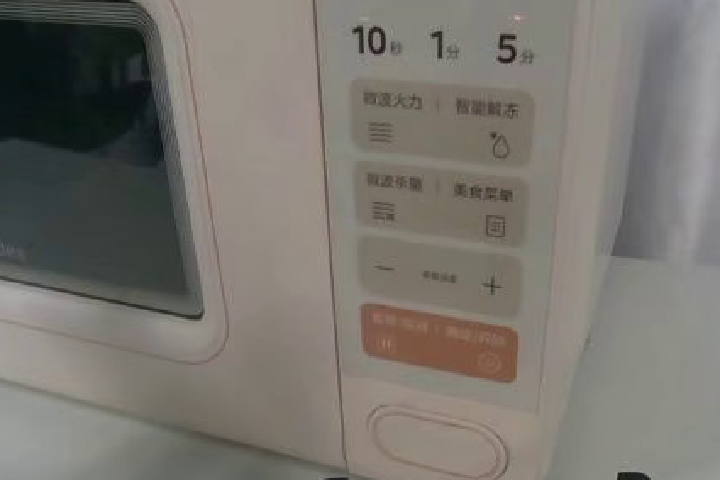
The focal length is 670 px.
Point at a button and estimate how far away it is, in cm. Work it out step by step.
Pixel: (420, 273)
Endpoints: (360, 265), (521, 289)
Apparent size = sqrt((521 - 360)^2 + (289 - 265)^2) = 163 px
Real size ≈ 5.9 cm
Depth = focal length * real size / apparent size = 670 * 5.9 / 163 = 24.3 cm
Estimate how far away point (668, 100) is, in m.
0.55
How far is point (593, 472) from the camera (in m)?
0.31
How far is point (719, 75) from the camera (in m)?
0.53
